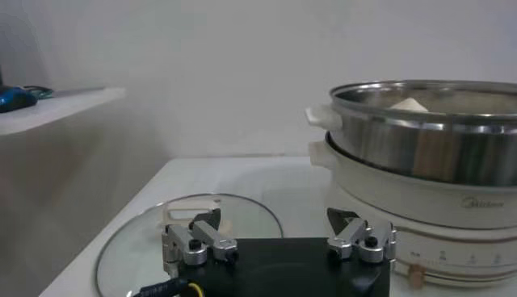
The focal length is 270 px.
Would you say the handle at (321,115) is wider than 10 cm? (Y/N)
N
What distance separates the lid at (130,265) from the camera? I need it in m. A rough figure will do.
0.38
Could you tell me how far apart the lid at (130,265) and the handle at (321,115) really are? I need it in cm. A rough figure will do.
35
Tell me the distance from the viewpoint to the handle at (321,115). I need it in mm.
371
